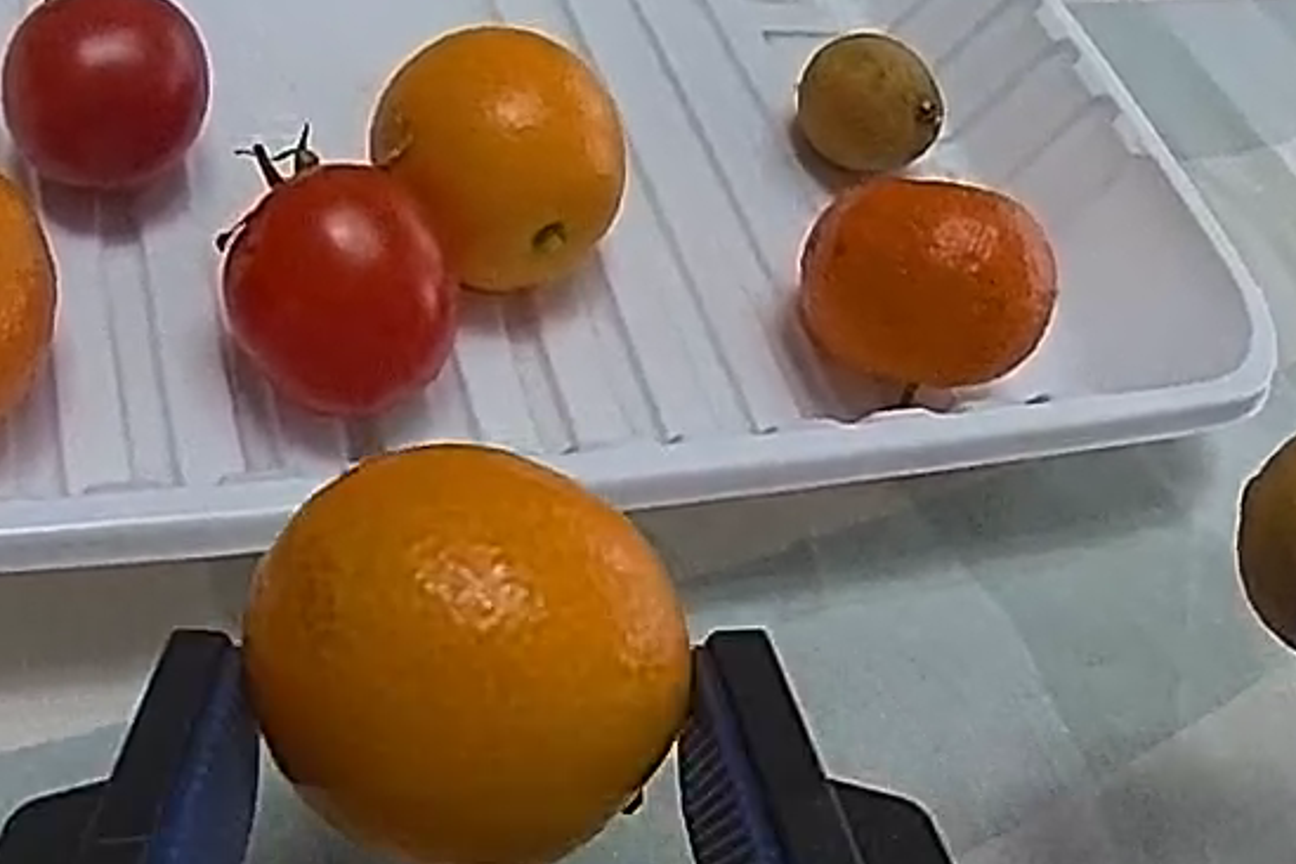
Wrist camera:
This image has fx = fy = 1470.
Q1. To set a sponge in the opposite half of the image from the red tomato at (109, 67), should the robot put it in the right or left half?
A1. right

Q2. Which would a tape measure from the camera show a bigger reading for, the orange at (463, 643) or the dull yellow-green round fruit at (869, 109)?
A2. the dull yellow-green round fruit

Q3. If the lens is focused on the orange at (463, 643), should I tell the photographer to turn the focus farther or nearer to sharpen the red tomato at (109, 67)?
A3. farther

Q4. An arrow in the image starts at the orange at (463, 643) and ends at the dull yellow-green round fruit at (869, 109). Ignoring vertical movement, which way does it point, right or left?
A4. right

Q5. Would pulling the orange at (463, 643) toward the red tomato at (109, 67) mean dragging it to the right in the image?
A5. no

